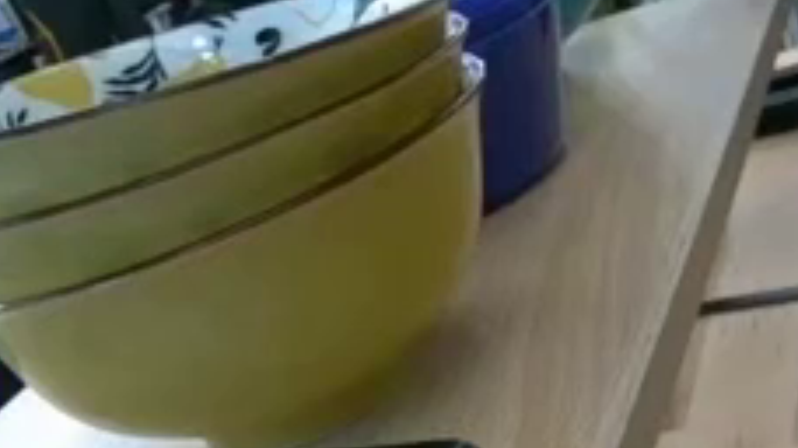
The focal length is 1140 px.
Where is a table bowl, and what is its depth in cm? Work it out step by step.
Pixel: (236, 348)
Opposite edges: (39, 395), (473, 235)
Apparent size = sqrt((473 - 39)^2 + (395 - 235)^2) = 463 px
Physical size ≈ 9.0 cm
Depth = focal length * physical size / apparent size = 1140 * 9.0 / 463 = 22.2 cm
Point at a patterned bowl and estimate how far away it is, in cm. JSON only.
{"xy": [141, 106], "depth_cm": 18.0}
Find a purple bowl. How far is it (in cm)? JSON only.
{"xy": [523, 92], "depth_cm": 31.6}
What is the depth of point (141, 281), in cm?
19.1
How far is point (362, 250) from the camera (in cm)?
20.4
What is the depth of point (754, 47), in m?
0.363
